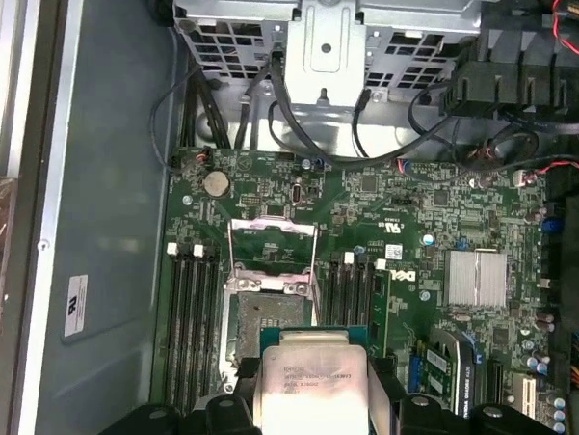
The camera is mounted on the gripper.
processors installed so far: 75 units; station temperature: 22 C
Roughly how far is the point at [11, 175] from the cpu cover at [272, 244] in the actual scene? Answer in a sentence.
They're about 24.6 centimeters apart.

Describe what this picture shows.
A gripper holds a processor over an open computer case, above a green Dell motherboard with an open CPU socket and memory slots.

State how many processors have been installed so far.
75 processors have been installed so far.

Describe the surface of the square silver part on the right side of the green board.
It has parallel ridges, like the fins of a heatsink.

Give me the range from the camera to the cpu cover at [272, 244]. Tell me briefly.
30.6 centimeters or so.

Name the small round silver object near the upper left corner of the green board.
a coin cell battery

